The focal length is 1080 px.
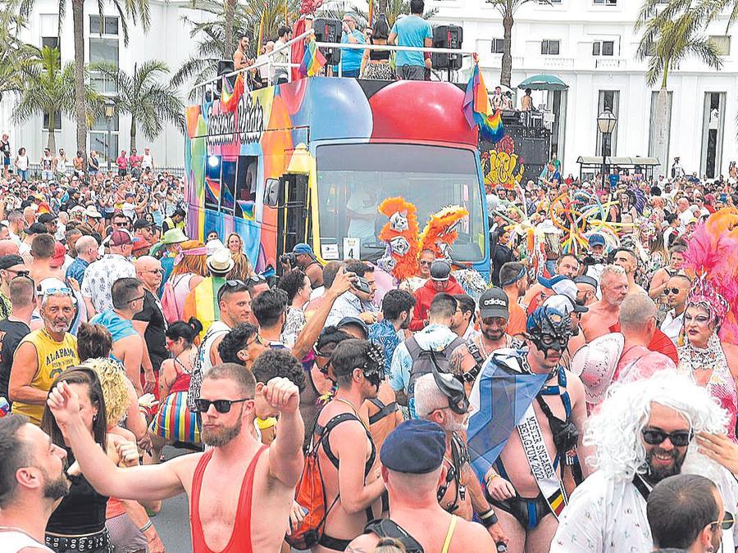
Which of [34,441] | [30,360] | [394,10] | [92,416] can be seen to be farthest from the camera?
[394,10]

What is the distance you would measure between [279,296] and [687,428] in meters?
3.02

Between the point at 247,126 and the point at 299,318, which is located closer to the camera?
the point at 299,318

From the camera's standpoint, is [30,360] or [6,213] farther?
[6,213]

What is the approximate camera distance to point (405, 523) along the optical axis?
369 cm

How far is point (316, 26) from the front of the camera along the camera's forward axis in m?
12.7

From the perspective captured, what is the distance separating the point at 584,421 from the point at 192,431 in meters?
2.06

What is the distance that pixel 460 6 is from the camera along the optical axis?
211 feet

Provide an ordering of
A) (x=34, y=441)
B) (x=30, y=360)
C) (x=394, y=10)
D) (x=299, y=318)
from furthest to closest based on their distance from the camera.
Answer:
(x=394, y=10) > (x=299, y=318) > (x=30, y=360) > (x=34, y=441)

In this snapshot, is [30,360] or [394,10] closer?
[30,360]

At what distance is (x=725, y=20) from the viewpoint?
6325 centimetres

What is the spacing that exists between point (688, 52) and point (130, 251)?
53.6 metres

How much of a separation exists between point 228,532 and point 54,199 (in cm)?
2053

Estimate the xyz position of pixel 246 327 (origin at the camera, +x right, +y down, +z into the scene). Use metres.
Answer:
(-0.69, 0.28, 6.03)

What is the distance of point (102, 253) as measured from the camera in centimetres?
1156

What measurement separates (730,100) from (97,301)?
60487mm

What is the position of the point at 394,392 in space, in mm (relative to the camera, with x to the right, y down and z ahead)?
(134, 623, 5765)

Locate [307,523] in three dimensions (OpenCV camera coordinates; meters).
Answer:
(-0.28, 1.12, 4.86)

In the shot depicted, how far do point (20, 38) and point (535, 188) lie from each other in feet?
151

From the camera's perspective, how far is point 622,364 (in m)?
5.90

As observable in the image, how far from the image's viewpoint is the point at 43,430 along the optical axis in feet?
13.5

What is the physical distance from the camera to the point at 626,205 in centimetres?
2020

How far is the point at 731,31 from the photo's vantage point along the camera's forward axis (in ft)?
208
